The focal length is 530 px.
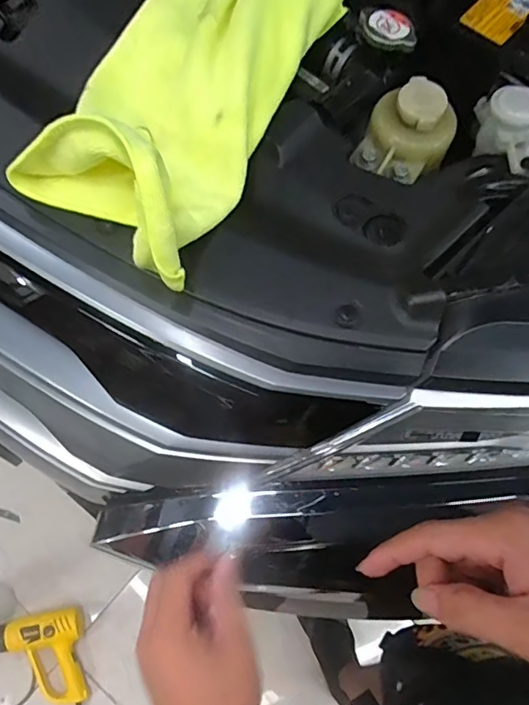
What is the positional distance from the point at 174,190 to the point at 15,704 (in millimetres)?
1246

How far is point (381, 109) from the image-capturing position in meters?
0.476

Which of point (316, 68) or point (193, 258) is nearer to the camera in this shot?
point (193, 258)

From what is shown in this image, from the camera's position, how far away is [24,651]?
1.101 meters

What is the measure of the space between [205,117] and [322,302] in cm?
18.3

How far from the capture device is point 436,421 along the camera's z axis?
1.274 ft

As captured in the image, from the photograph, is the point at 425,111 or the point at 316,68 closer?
the point at 425,111

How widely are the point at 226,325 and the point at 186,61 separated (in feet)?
0.778

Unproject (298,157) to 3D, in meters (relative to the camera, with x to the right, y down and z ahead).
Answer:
(0.028, -0.167, 0.473)

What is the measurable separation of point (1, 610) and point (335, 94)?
4.218 feet

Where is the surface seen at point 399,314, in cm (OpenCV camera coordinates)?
(9.6, -2.6, 38.6)

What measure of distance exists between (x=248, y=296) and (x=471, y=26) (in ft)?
1.235

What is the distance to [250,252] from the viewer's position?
0.424 meters

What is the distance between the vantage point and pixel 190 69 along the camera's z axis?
46.1cm

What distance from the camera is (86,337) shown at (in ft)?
1.389

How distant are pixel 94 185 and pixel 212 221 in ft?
0.322

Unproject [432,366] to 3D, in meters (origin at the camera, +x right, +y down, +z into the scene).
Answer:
(0.118, 0.011, 0.382)

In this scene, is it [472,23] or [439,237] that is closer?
[439,237]

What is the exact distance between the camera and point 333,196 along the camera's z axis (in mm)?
463

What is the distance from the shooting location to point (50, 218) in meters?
0.424

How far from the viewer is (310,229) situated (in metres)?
0.445

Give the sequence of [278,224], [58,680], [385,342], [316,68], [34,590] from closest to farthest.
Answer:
[385,342]
[278,224]
[316,68]
[58,680]
[34,590]

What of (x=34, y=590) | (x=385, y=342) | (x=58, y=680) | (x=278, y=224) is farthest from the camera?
(x=34, y=590)
